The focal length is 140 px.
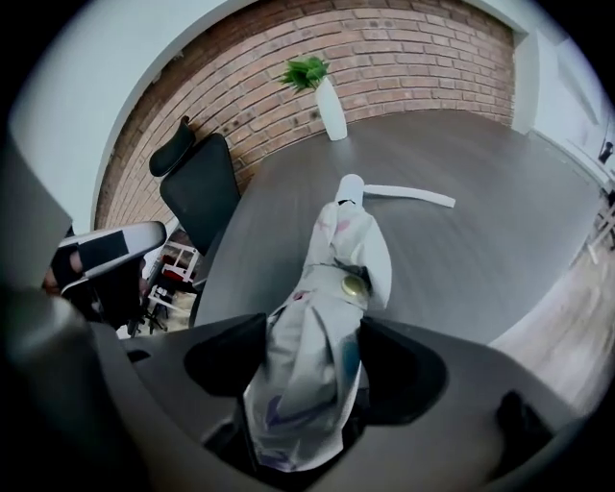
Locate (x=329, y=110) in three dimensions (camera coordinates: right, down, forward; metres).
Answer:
(0.061, -0.423, 0.359)

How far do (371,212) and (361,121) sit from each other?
623 mm

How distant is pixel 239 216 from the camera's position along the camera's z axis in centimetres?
34.3

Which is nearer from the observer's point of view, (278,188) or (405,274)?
(405,274)

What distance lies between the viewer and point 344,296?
0.083 meters

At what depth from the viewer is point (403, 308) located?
11.5 centimetres

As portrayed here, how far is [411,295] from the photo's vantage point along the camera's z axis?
0.388ft

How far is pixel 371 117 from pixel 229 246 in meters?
0.796

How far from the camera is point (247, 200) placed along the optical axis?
0.387 metres

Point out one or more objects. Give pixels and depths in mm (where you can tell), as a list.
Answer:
- white vase (332, 113): 367 mm
- plant (308, 70)

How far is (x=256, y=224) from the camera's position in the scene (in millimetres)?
287

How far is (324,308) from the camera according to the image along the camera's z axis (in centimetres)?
7.5

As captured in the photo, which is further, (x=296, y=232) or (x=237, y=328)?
(x=296, y=232)

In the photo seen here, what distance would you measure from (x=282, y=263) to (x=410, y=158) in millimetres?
326

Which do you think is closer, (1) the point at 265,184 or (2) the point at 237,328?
(2) the point at 237,328

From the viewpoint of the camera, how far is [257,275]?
20.4cm

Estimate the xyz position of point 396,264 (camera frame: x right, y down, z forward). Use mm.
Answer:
(93, 22, 141)

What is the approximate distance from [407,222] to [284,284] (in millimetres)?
175
